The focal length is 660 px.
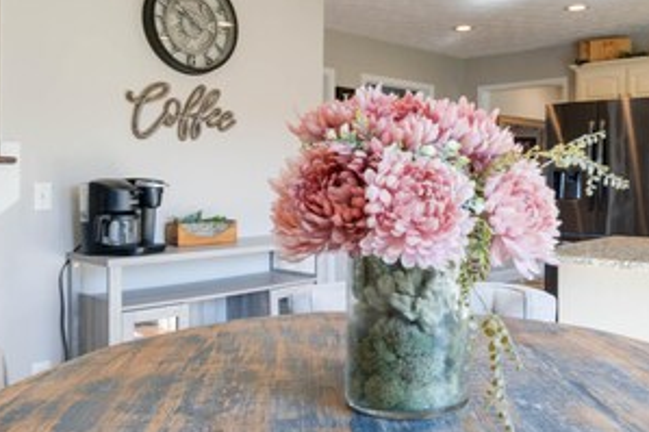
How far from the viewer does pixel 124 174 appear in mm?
3042

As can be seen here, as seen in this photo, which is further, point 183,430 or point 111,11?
point 111,11

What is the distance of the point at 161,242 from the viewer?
116 inches

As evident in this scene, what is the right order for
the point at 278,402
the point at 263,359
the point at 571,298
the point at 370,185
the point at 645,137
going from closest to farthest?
the point at 370,185
the point at 278,402
the point at 263,359
the point at 571,298
the point at 645,137

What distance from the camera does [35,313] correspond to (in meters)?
2.80

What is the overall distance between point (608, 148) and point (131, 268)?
132 inches

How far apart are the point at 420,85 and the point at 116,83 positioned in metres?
3.45

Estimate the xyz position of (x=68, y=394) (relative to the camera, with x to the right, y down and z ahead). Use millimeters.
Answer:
(-363, 255, 984)

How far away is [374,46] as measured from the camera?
5.50 m

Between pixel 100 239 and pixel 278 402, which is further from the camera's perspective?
pixel 100 239

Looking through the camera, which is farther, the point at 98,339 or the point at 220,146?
the point at 220,146

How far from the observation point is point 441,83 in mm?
6110

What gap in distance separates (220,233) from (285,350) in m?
1.98

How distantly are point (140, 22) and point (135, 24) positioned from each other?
25mm

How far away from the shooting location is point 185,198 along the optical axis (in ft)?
10.7

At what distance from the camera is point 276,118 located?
360 centimetres

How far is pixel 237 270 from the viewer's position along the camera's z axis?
343cm

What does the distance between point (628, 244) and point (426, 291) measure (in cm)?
171

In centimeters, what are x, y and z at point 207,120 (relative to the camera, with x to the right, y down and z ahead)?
(-57, -47, 331)

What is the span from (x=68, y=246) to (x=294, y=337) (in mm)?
1904

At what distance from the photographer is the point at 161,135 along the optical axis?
10.3ft

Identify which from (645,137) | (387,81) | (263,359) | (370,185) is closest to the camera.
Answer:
(370,185)

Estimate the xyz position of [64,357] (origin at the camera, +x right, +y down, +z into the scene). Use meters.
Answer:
(-1.08, 0.59, 2.87)
